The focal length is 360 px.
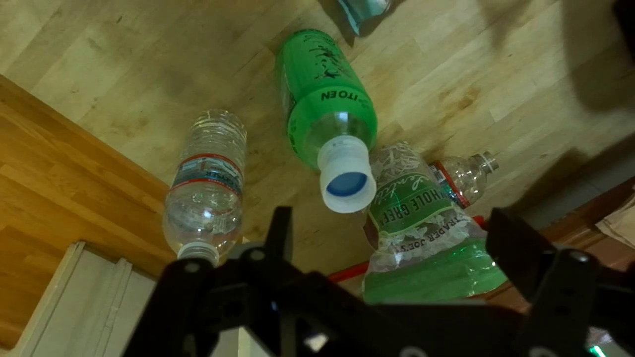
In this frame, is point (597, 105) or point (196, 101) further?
point (597, 105)

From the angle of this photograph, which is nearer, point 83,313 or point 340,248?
point 340,248

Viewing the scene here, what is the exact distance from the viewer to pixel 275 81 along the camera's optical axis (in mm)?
382

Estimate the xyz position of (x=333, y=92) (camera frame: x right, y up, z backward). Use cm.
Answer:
(0.9, 5.7, -23.6)

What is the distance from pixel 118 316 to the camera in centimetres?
155.6

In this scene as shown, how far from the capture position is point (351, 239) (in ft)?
1.79

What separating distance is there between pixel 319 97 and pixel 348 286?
42.8 centimetres

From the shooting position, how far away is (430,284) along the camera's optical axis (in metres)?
0.30

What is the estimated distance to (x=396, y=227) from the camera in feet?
1.13

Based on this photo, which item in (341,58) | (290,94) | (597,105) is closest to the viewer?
(290,94)

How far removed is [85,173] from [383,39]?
1426 millimetres

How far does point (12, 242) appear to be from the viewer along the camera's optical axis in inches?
61.37

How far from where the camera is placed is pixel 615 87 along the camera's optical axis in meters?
0.45

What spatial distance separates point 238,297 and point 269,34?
302mm

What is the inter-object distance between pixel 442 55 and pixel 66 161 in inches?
57.55

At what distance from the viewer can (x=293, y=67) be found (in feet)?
0.95

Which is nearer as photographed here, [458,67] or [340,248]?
[458,67]

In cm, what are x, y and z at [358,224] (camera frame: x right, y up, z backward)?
(5.7, -6.6, -53.0)

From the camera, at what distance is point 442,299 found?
11.71 inches

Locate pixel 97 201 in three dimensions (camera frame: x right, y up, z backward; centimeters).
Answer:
(-91.3, -9.0, -149.7)

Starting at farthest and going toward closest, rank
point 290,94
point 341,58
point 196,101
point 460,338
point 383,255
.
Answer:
point 196,101
point 383,255
point 341,58
point 290,94
point 460,338

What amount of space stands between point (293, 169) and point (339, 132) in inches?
9.09

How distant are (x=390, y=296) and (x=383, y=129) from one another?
0.683 ft
